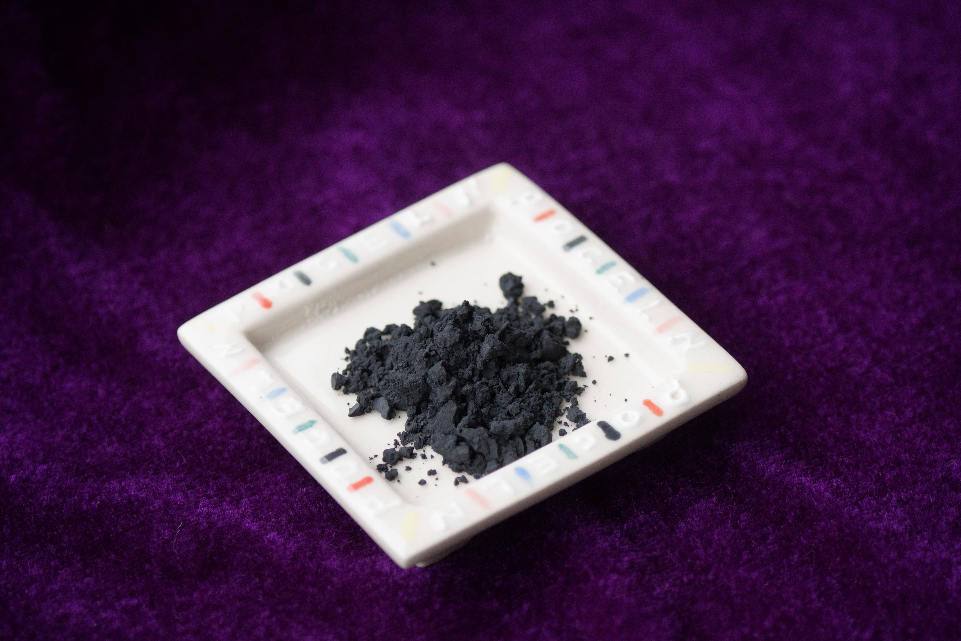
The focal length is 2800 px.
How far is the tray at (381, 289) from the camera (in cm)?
54.6
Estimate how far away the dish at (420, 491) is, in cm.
54.6
